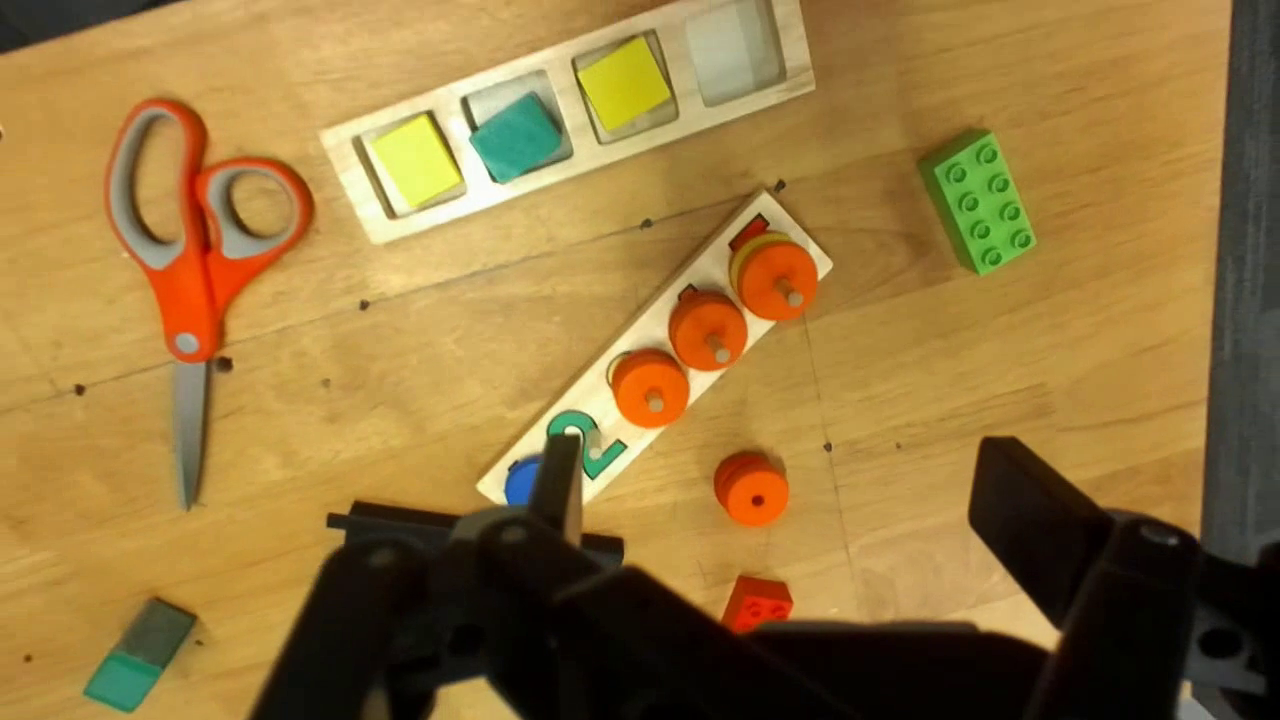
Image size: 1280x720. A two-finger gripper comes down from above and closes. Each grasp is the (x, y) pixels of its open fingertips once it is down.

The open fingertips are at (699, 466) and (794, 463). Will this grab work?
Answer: Yes

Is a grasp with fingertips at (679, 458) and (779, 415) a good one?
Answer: No

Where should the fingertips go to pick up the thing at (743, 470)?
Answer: [[699, 501], [797, 461]]

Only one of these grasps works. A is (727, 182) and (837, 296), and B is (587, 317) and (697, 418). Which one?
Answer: B

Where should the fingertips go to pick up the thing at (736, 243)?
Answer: [[579, 341], [743, 366]]

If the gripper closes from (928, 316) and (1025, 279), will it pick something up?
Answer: No

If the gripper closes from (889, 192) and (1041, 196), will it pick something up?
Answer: Yes

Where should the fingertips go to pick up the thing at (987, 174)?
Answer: [[921, 230], [1019, 171]]

